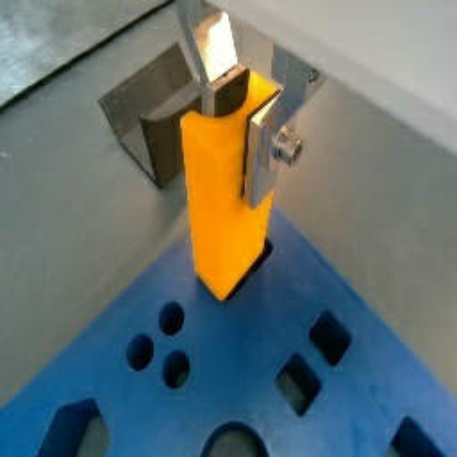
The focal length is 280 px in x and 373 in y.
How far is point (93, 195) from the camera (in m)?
0.308
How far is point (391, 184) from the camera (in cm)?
30.4
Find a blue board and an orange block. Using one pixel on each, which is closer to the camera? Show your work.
Blue board: pixel (295, 363), depth ≈ 19.9 cm
Orange block: pixel (229, 236), depth ≈ 15.7 cm
Comparison: 15.7 < 19.9
Answer: orange block
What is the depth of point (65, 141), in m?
0.343
